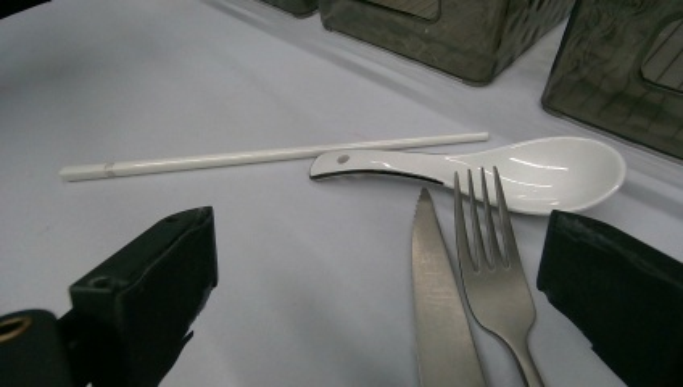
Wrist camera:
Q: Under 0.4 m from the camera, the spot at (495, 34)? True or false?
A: True.
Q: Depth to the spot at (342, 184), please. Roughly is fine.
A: 0.18 m.
